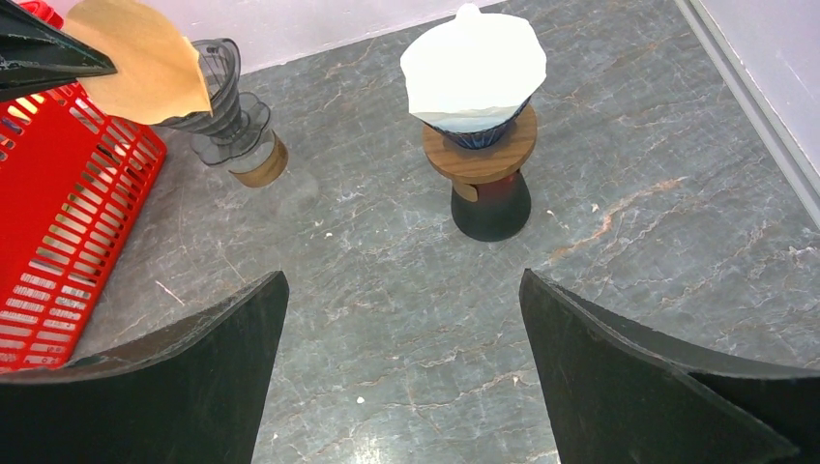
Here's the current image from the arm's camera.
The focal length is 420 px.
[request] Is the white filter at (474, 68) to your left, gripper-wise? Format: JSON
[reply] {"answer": false}
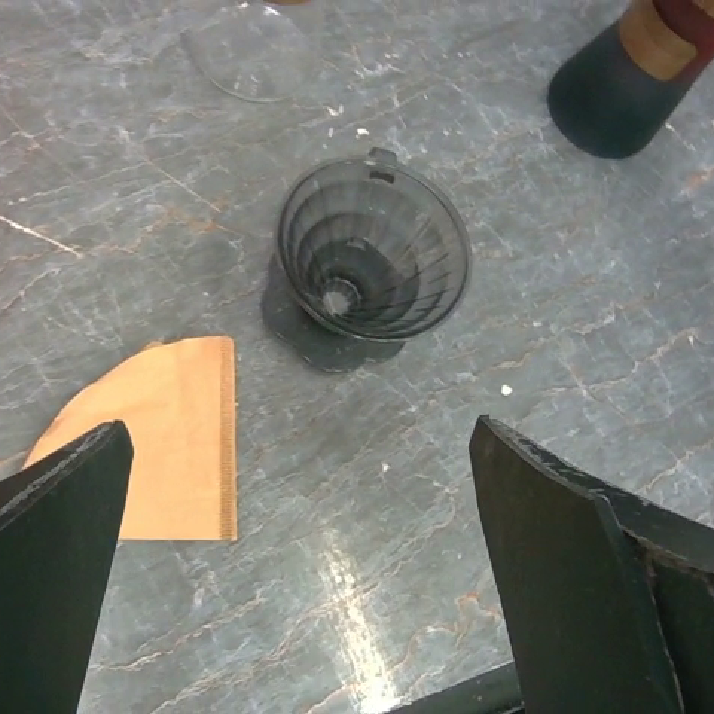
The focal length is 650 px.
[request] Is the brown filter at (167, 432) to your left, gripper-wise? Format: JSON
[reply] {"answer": true}
